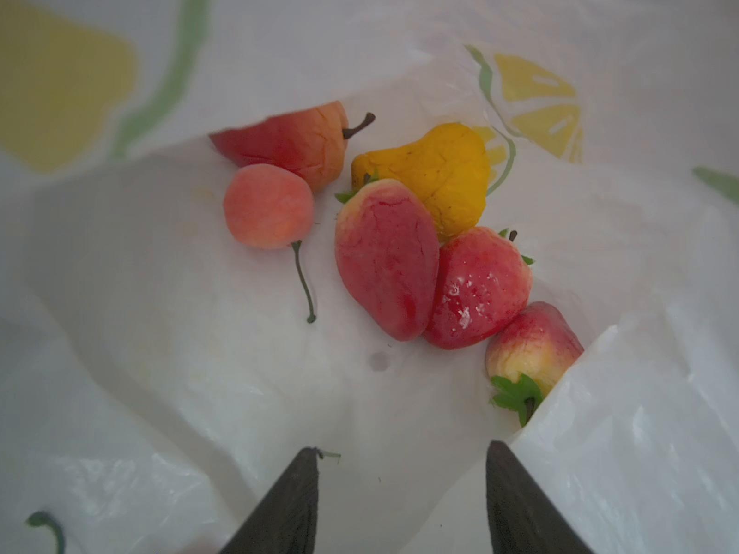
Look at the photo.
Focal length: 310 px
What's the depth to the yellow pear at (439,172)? 7.0 in
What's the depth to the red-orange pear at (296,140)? 6.8 in
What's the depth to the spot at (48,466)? 3.9 in
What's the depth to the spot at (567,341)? 6.5 in
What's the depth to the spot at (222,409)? 5.0 in
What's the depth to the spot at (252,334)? 5.8 in
